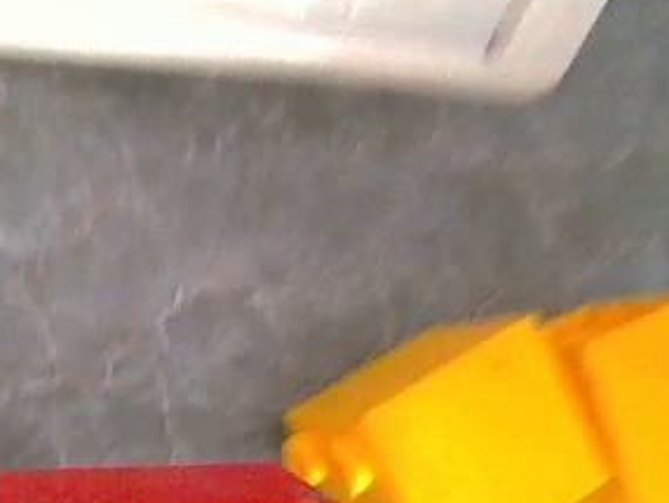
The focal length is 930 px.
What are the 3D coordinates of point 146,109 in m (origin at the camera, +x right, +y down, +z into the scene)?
(-0.036, -0.027, 0.174)

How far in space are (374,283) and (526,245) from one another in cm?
3.8

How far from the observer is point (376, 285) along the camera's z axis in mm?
191

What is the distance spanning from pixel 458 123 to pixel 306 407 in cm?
7.2

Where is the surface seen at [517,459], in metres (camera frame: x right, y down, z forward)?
(0.030, 0.035, 0.162)

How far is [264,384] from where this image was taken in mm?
177

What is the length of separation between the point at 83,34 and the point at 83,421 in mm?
68

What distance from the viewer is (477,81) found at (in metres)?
0.172

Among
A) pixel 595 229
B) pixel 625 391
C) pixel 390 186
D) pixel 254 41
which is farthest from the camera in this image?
pixel 595 229

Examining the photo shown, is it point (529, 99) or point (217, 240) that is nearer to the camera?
point (217, 240)

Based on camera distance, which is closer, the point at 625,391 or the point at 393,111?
the point at 625,391

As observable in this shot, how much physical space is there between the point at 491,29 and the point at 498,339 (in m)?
0.053

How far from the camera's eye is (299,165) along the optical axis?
18.7 cm

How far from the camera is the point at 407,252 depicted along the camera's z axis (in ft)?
0.642

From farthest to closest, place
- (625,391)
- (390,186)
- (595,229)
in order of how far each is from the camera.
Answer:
1. (595,229)
2. (390,186)
3. (625,391)

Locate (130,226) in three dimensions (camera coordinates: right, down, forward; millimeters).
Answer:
(-38, -5, 169)

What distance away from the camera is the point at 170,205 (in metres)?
0.174

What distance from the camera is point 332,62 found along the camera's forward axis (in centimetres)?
15.9

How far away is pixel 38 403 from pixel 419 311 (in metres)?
0.080

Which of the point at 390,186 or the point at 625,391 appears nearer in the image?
the point at 625,391

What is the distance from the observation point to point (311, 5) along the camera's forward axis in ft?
0.496

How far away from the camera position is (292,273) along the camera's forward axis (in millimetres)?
183

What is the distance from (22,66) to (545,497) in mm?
119
